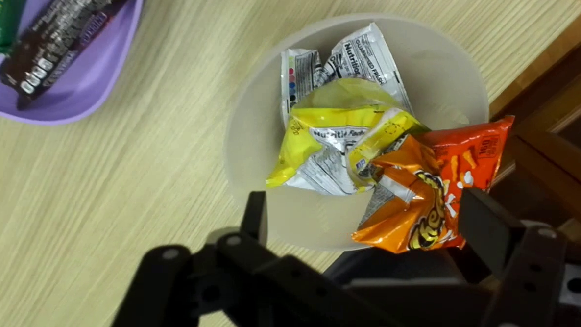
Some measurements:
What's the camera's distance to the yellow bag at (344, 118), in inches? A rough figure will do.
9 in
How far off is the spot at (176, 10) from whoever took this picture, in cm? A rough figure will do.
28 cm
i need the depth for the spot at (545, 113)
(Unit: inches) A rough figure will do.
40 in
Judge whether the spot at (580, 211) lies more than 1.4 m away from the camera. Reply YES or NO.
NO
